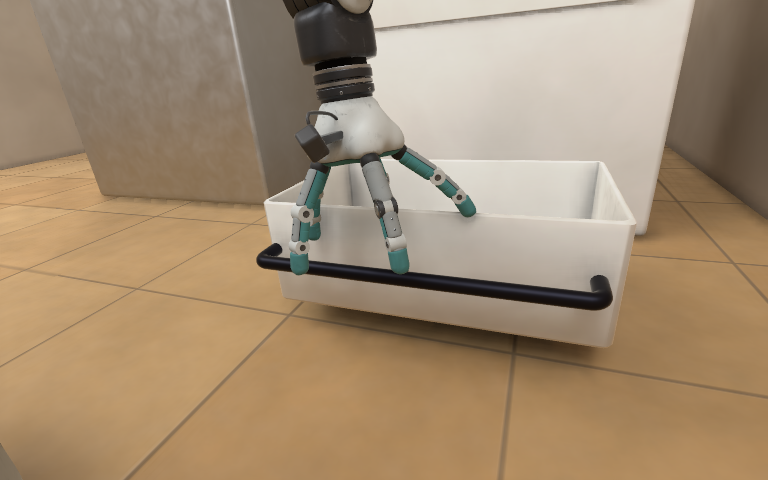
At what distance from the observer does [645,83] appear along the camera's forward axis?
2.403 feet

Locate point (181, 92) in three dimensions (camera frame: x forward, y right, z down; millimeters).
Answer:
(1171, -603, -439)

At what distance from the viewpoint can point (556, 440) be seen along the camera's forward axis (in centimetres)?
41.3

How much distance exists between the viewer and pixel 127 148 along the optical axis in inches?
52.84

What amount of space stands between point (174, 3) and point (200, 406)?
1.076 meters

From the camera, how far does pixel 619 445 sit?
403mm

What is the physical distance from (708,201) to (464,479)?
3.402 ft

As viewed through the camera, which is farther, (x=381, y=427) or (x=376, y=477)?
(x=381, y=427)

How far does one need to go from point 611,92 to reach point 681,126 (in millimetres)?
979

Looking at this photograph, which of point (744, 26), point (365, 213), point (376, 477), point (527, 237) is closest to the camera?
point (376, 477)

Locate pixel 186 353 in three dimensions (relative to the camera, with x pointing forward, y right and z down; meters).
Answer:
(0.589, -0.296, 0.170)

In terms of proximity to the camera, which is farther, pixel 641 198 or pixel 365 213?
pixel 641 198

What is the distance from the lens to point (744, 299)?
0.616 m

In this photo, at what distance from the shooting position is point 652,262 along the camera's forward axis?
2.435ft

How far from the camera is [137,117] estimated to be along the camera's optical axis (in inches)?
50.03

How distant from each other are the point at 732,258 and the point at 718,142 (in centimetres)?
61.6

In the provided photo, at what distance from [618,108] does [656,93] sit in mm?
63

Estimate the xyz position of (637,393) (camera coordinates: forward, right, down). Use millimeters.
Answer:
(462, 298, 180)

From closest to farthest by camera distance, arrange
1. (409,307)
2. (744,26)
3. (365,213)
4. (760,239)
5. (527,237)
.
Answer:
(527,237), (365,213), (409,307), (760,239), (744,26)

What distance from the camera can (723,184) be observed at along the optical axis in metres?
1.097

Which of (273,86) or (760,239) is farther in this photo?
(273,86)

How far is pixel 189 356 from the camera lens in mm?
582

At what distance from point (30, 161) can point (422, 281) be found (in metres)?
2.889
